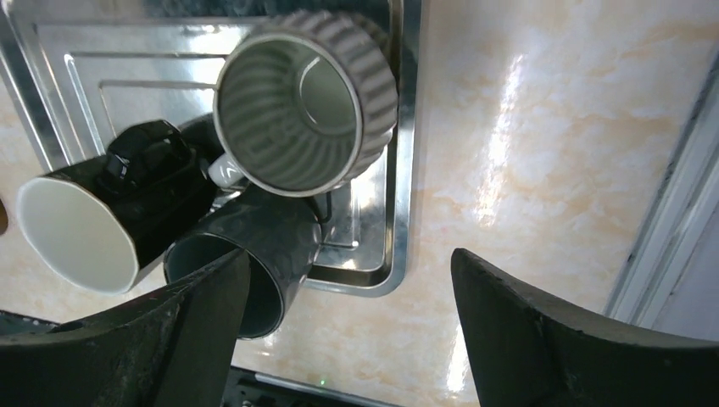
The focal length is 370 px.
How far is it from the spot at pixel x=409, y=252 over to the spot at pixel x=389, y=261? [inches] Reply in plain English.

The 3D distance between the spot at pixel x=409, y=252 and the spot at pixel x=389, y=261 comes to 0.7 in.

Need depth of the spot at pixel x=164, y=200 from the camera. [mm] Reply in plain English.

From the lens, the spot at pixel x=164, y=200 is about 225 mm away.

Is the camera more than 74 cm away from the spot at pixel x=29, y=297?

No.

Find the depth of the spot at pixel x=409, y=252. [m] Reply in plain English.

The spot at pixel x=409, y=252 lies at roughly 0.302 m from the camera.

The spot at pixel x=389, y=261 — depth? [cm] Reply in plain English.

The spot at pixel x=389, y=261 appears at a camera distance of 30.5 cm.

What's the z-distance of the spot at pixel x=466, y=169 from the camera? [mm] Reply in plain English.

The spot at pixel x=466, y=169 is at a depth of 259 mm.

